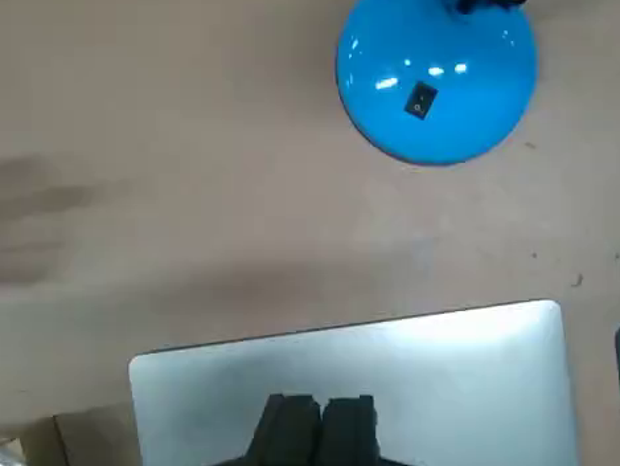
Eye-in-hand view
### Distance of the small black switch near (422, 101) from camera < 20 cm?
no

### From where this photo was taken, how far away is the surface at (37, 171)?
38.0 cm

### Looking at this photo, what's the depth of the surface at (11, 36)?
38.5 cm

### the depth at the surface at (578, 207)?
35.3 cm

